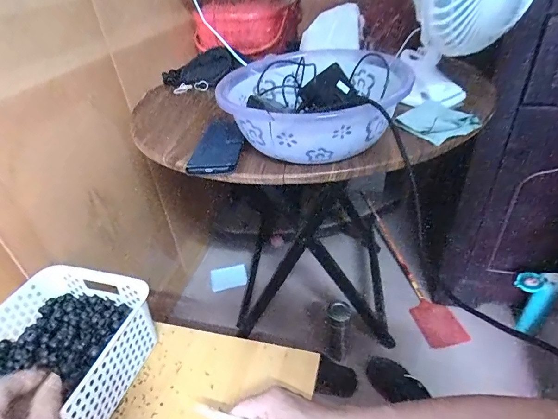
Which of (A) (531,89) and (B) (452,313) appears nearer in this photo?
(A) (531,89)

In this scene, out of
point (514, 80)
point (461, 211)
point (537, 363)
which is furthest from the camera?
point (537, 363)

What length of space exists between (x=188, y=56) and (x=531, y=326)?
1.323m

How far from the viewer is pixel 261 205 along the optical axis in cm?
139.2

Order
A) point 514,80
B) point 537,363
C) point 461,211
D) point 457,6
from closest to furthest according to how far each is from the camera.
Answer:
point 457,6 < point 514,80 < point 461,211 < point 537,363

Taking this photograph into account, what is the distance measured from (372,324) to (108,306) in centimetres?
74.7

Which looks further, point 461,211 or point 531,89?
point 461,211

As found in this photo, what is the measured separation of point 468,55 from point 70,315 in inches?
30.26

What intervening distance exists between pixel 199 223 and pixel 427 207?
792 millimetres

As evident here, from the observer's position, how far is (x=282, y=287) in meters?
1.291

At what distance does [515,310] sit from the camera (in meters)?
1.133

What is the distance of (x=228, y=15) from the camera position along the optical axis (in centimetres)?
107.6

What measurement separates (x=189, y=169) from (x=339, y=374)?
77.1 centimetres

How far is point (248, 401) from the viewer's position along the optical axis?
16.81 inches

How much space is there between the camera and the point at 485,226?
105.0cm

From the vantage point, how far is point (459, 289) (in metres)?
1.165

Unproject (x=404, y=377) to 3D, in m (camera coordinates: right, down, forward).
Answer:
(0.348, 0.468, 0.991)

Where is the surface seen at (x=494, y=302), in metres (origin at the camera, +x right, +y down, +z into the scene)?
(0.693, 0.298, 1.143)

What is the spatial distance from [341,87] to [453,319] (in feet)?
2.867

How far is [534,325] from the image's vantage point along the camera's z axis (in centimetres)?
105.7

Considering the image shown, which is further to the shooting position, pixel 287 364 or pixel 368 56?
pixel 368 56

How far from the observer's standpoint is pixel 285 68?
0.649m

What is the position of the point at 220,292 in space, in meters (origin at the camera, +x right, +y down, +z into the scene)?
(-0.218, 0.309, 1.323)
